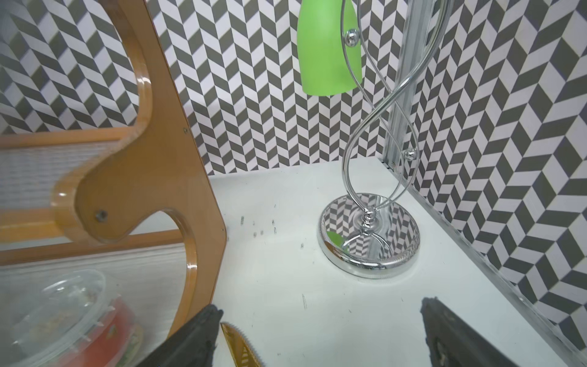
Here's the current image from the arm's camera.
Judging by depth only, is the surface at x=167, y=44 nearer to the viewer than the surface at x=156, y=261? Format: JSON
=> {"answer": false}
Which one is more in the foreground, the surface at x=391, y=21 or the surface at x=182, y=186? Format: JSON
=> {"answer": "surface at x=182, y=186"}
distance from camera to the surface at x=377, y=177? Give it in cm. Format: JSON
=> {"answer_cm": 44.4}
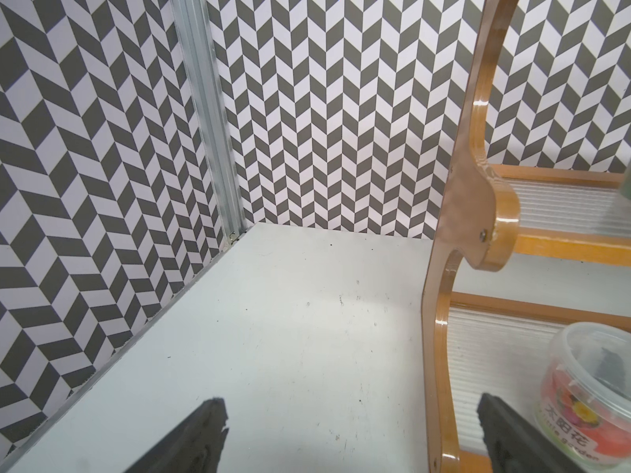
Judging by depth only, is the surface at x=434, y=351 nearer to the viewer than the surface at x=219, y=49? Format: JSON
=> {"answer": true}
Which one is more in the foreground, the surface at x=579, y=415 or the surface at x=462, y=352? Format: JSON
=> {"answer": "surface at x=579, y=415"}
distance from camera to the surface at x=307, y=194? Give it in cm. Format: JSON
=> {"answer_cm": 51.4}
